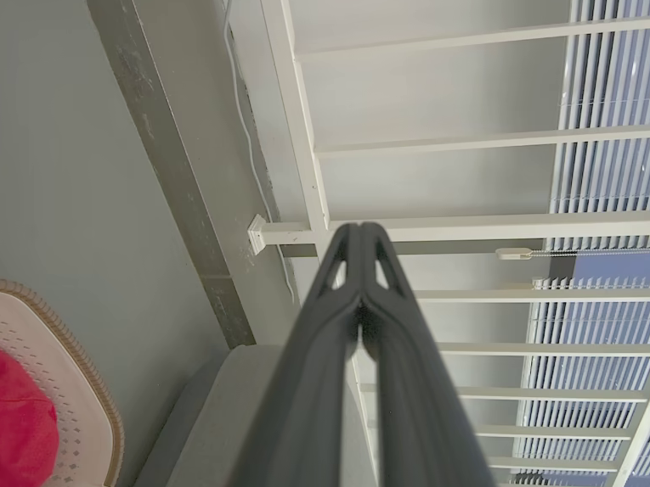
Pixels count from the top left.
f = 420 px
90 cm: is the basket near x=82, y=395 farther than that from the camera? Nope.
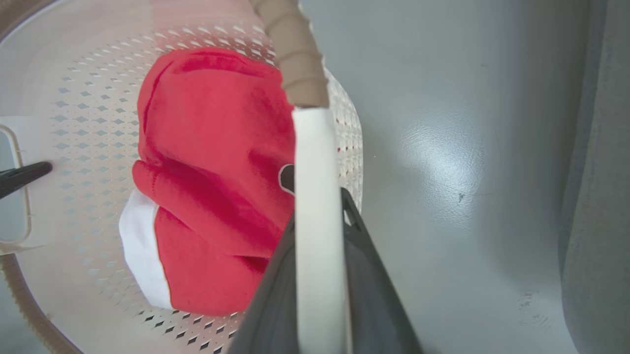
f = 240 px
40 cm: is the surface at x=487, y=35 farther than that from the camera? Nope.
